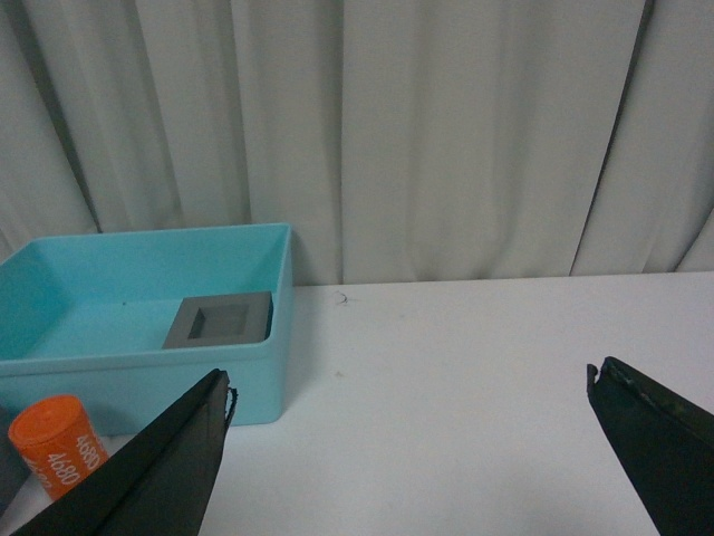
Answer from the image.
What is the Euclidean distance from the gripper fingertips to the orange can? Measure in centimeters. Just the number.
32.1
